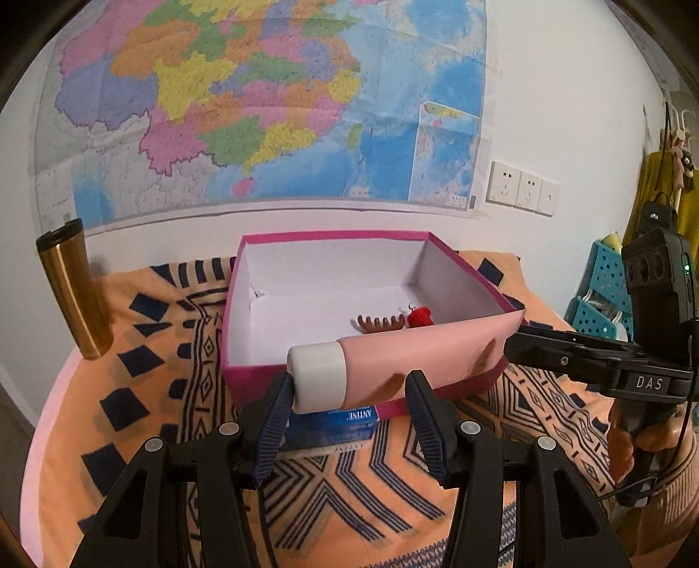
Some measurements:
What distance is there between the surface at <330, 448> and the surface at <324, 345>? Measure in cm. About 14.1 centimeters.
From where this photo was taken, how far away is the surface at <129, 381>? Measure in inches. About 9.7 inches.
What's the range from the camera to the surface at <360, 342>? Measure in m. About 0.126 meters.
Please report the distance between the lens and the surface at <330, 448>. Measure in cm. About 21.5 centimeters.
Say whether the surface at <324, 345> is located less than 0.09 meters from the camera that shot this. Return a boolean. False
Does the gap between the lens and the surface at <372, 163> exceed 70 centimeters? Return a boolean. False
